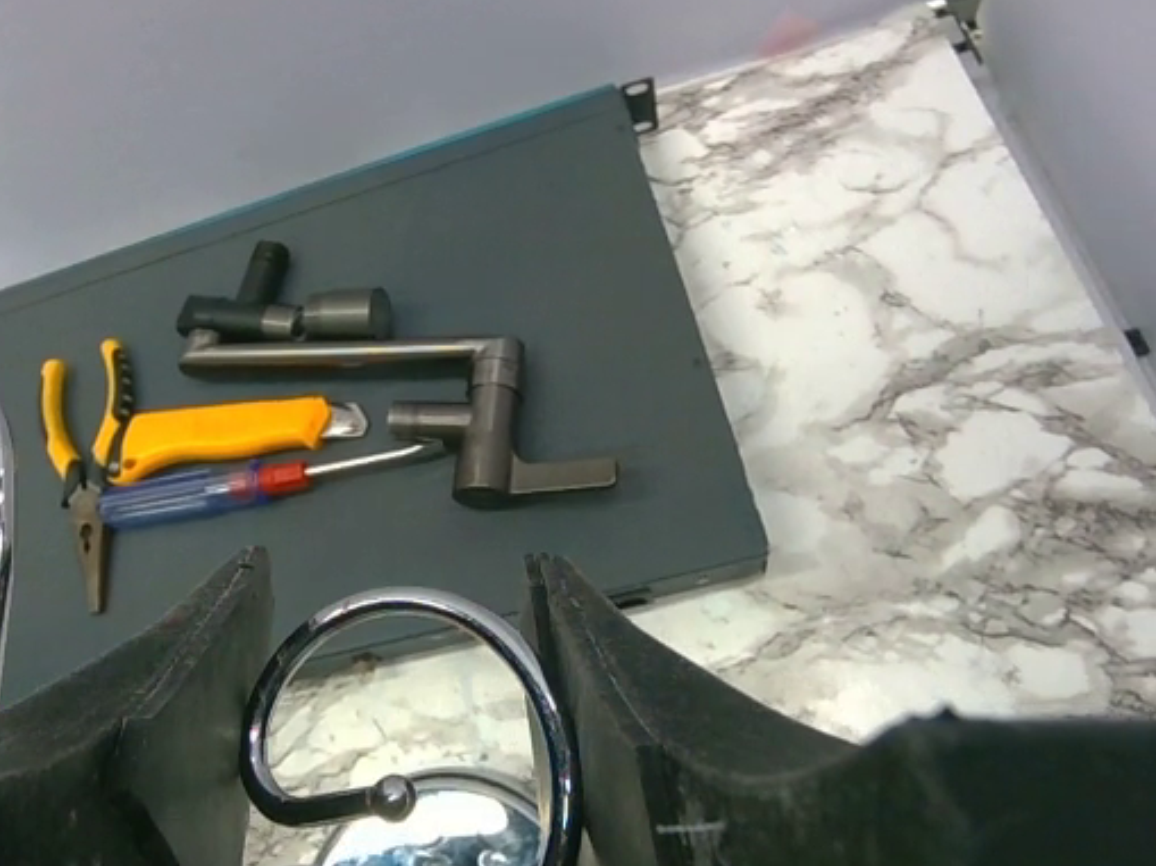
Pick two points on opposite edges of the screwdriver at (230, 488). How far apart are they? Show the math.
True size ≈ 18.7 cm
Opposite edges: (101, 509), (440, 455)
Apparent size = sqrt((440 - 101)^2 + (509 - 455)^2) = 343 px
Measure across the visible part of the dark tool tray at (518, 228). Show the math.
True size ≈ 39.2 cm
Opposite edges: (17, 544), (696, 325)
Apparent size = sqrt((696 - 17)^2 + (544 - 325)^2) = 713 px
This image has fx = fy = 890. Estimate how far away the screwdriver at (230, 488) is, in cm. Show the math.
Distance = focal length * true size / apparent size = 890 * 18.7 / 343 = 48.5 cm
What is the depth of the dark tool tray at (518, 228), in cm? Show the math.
Distance = focal length * true size / apparent size = 890 * 39.2 / 713 = 48.9 cm
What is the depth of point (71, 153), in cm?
54.0
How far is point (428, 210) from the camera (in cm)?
51.4
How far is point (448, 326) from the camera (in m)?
0.480
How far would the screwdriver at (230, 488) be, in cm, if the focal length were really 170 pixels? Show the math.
Distance = focal length * true size / apparent size = 170 * 18.7 / 343 = 9.3 cm
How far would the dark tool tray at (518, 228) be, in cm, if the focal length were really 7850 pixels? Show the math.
Distance = focal length * true size / apparent size = 7850 * 39.2 / 713 = 431.6 cm
